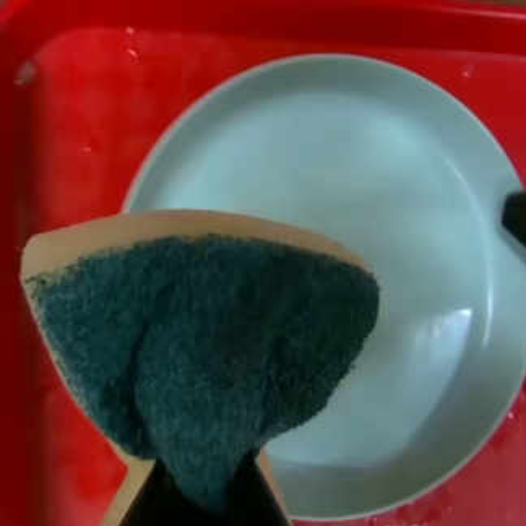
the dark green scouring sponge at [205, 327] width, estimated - 4.0 cm
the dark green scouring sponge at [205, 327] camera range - 7.7 cm
